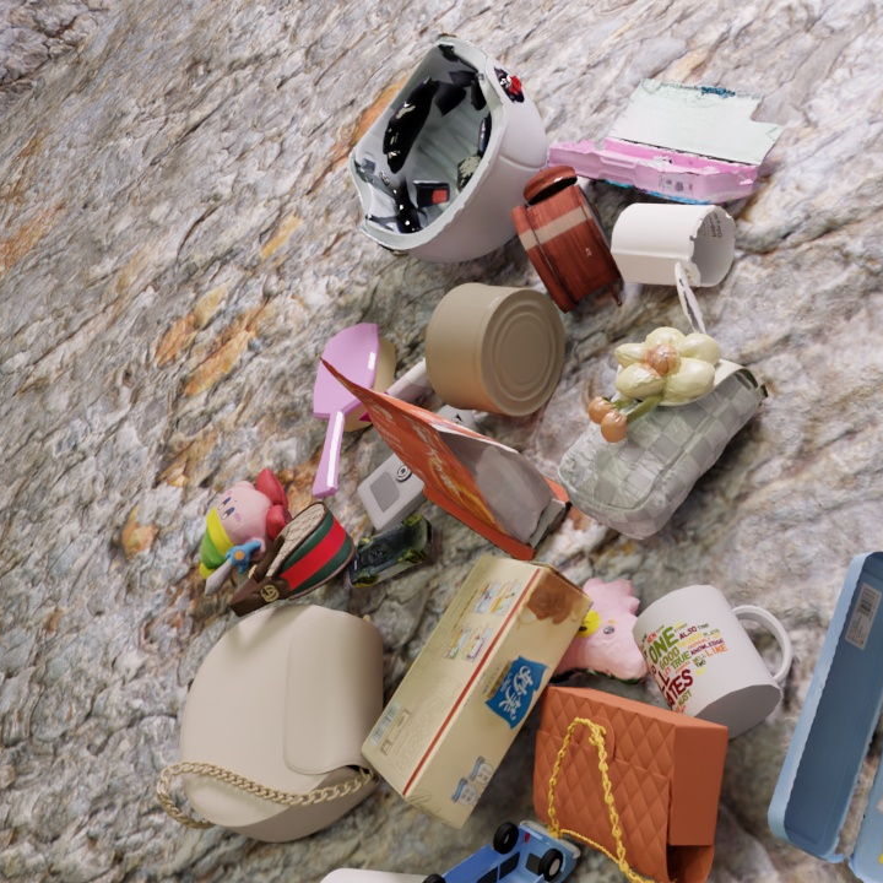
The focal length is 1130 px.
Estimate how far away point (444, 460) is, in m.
0.963
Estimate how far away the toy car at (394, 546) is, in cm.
112.1
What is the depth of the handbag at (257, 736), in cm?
105.8
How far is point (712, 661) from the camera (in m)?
0.790
